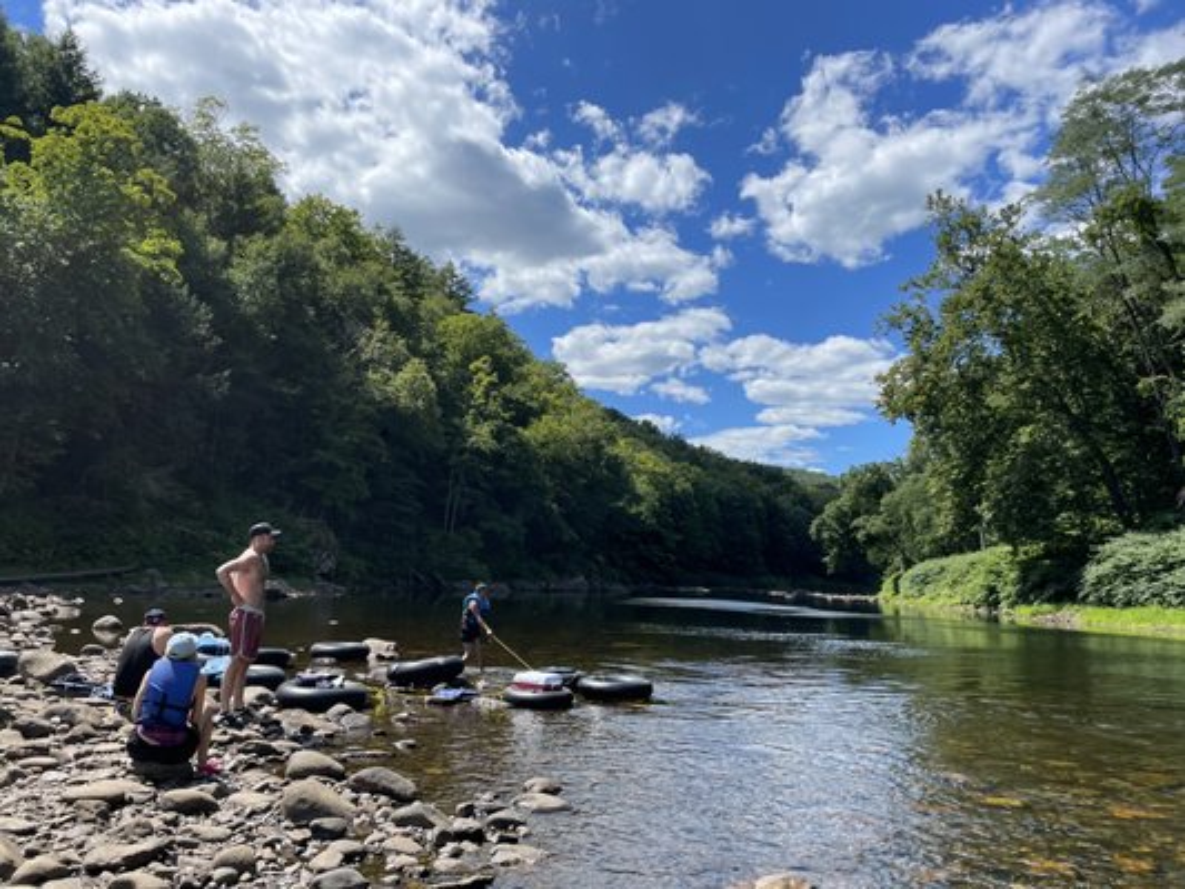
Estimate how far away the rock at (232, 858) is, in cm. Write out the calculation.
Edges: (214, 854), (257, 861)
True span ~ 33.7 cm
Apparent span = sqrt((257 - 214)**2 + (861 - 854)**2) = 44 px
Focal length ~ 910 px
Depth = focal length * true span / apparent span = 910 * 33.7 / 44 = 697.0 cm
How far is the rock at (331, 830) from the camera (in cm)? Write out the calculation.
Edges: (308, 827), (349, 827)
True span ~ 36.1 cm
Apparent span = 349 - 308 = 41 px
Depth = focal length * true span / apparent span = 910 * 36.1 / 41 = 801.2 cm
